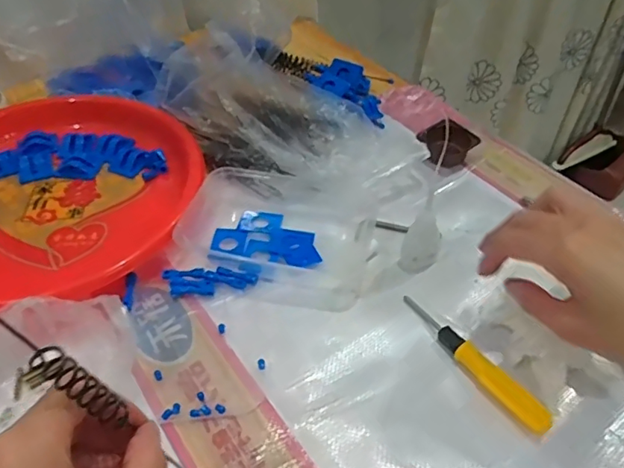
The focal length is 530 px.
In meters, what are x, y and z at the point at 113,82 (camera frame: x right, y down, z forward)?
(-0.242, -0.185, 0.647)

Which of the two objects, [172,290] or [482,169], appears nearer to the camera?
[172,290]

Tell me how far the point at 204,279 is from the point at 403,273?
0.18 metres

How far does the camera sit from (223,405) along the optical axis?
1.281ft

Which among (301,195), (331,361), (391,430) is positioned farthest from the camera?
(301,195)

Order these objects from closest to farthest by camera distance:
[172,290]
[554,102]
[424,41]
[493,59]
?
[172,290]
[424,41]
[493,59]
[554,102]

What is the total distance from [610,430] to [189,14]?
73.7cm

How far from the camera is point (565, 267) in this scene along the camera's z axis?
309 mm

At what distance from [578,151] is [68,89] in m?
1.57

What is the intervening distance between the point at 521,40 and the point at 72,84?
3.714ft

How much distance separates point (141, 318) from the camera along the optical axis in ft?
1.47

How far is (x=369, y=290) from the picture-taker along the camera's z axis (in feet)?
1.50

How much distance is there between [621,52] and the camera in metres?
1.54

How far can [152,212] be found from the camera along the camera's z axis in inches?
20.91

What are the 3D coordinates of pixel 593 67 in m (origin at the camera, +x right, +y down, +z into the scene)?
(0.795, -0.472, 1.503)

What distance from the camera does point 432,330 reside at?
0.43 metres

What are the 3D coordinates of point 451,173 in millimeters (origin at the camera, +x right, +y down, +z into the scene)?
(153, -66, 580)

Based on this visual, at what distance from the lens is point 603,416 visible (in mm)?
386

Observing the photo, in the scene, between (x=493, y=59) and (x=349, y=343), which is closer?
(x=349, y=343)

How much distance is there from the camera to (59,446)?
198 millimetres

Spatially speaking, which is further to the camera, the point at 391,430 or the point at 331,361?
the point at 331,361

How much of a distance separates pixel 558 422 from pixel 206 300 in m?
0.29

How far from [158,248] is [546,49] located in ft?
4.20
